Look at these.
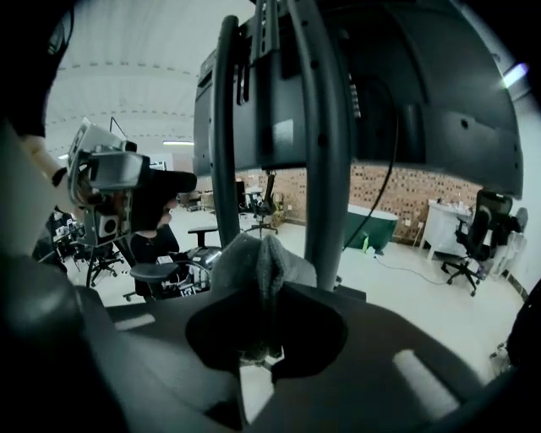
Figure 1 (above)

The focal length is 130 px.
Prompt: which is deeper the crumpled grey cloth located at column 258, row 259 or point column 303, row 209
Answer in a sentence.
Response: Point column 303, row 209 is the more distant one.

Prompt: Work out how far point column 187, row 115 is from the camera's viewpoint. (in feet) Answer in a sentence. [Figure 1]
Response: That's 8.0 ft.

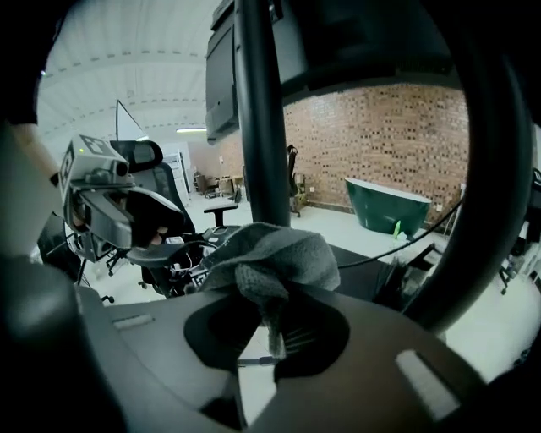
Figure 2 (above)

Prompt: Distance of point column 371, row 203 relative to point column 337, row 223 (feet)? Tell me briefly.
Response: 2.1 ft

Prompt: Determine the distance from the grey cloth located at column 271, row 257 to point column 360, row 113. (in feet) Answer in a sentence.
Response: They're about 8.7 ft apart.

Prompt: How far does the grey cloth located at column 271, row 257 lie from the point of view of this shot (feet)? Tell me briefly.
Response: Estimated at 0.3 ft.

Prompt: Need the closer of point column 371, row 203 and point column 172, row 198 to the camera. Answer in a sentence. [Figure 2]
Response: Point column 172, row 198 is closer to the camera.

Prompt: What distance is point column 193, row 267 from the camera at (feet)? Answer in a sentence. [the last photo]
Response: It's roughly 1.3 ft from the lens.

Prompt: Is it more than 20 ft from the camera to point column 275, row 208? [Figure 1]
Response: No

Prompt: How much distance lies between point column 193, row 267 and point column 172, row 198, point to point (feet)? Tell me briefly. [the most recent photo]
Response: 1.7 ft or so.

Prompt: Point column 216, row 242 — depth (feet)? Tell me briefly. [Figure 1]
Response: 7.5 ft or so.

